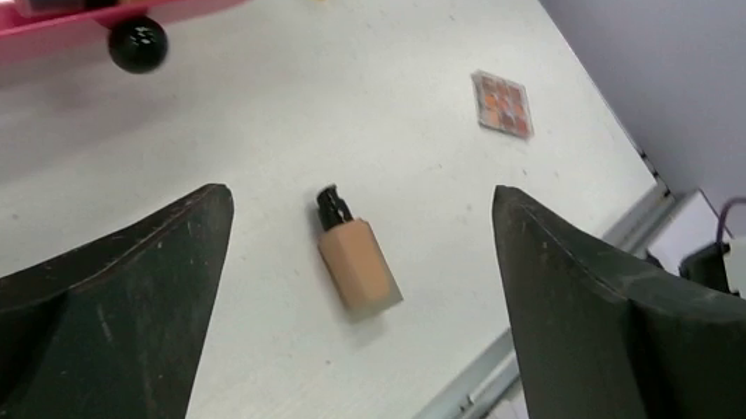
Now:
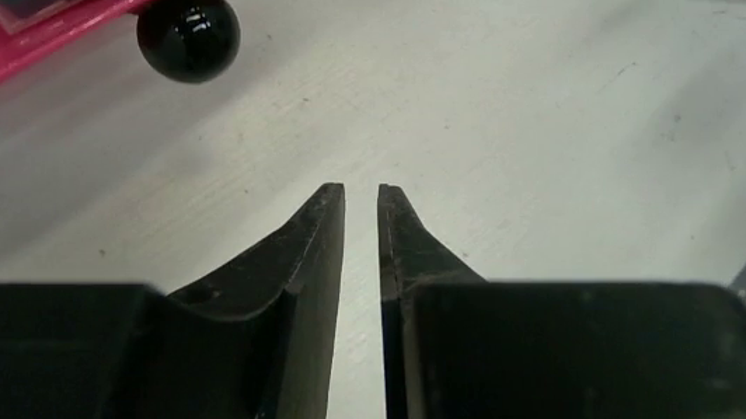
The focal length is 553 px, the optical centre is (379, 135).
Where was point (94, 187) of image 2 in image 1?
[19, 170]
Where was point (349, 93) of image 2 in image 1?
[226, 144]
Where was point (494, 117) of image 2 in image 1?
[331, 181]
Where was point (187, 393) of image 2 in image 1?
on the gripper
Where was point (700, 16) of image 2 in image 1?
[490, 143]
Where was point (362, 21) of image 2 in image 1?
[243, 100]
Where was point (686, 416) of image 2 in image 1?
on the gripper
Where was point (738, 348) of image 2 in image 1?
on the gripper
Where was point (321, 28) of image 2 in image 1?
[213, 99]
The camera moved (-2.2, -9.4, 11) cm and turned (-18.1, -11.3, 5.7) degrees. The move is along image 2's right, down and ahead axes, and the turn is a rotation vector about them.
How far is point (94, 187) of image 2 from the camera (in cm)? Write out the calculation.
In image 1: (19, 170)
Lens distortion: small
Corrected for the turn = (19, 170) rotated by (18.1, 11.3, -5.7) degrees = (150, 26)
Parallax in y = 26 − 187 = -161 px
Pixels from centre = 26 − 135 = -109 px
Depth = (focal length × move down − pixels from centre × move ahead) ÷ parallax = (553 × (-9.4) − (-109) × 11) ÷ (-161) = (-5198.2 − (-1199)) ÷ (-161) = -3999.2 ÷ (-161) = 24.8 cm
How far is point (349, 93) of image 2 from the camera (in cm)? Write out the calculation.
In image 1: (226, 144)
Lens distortion: small
Corrected for the turn = (226, 144) rotated by (18.1, 11.3, -5.7) degrees = (328, -23)
Parallax in y = -23 − 93 = -116 px
Pixels from centre = -23 − 135 = -158 px
Depth = (focal length × move down − pixels from centre × move ahead) ÷ parallax = (553 × (-9.4) − (-158) × 11) ÷ (-116) = (-5198.2 − (-1738)) ÷ (-116) = -3460.2 ÷ (-116) = 29.8 cm
